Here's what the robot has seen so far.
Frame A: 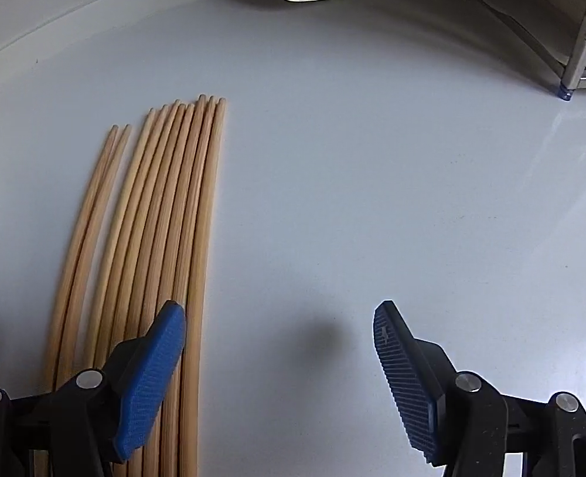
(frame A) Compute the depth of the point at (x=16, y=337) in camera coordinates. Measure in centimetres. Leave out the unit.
14.5
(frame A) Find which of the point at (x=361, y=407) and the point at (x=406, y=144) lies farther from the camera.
point at (x=406, y=144)
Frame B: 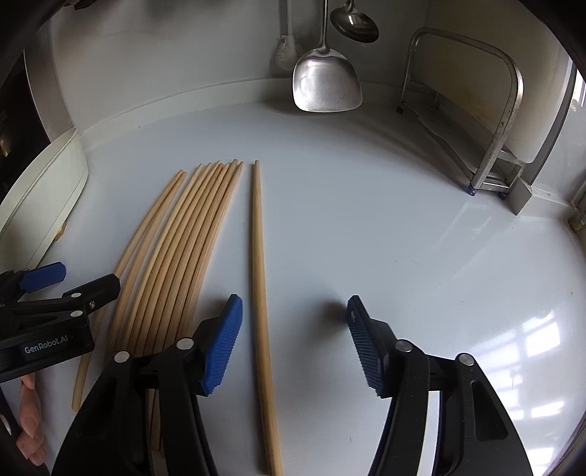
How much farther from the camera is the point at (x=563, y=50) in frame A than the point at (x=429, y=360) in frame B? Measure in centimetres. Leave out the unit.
11.2
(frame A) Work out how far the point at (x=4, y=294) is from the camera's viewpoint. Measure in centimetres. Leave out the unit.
15.8
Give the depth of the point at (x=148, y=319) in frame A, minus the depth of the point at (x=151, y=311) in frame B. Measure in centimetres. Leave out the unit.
2.4
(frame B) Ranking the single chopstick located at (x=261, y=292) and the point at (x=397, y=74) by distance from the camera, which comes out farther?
point at (x=397, y=74)
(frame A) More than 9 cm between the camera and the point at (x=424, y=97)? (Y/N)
Y
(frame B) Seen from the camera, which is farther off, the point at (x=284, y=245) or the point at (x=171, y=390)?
point at (x=284, y=245)
